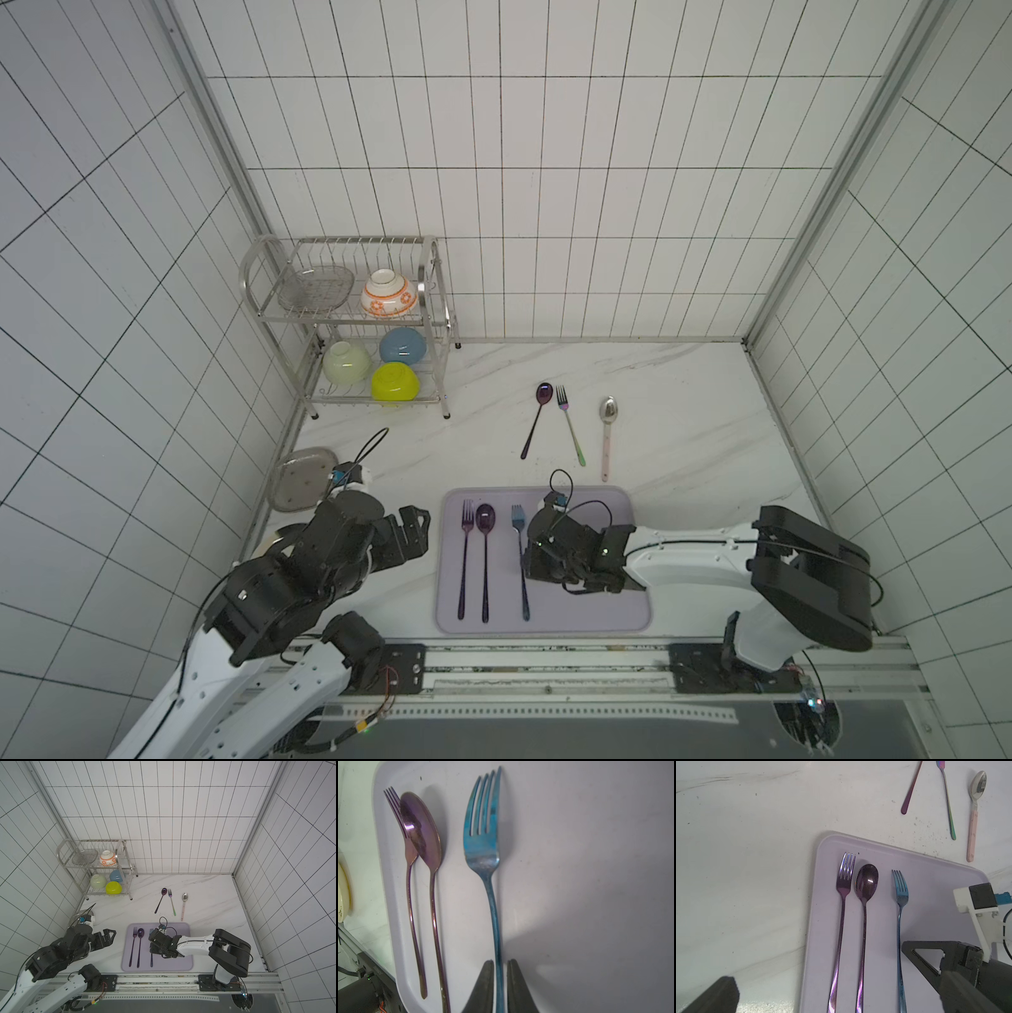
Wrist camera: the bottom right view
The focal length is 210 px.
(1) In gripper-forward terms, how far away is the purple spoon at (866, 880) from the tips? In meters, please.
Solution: about 0.209 m
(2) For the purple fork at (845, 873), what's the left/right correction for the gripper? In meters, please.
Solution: 0.030 m right
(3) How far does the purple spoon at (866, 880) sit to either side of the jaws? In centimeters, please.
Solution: 6.1 cm right
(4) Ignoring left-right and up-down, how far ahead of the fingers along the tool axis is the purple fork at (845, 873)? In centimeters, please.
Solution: about 21.9 cm
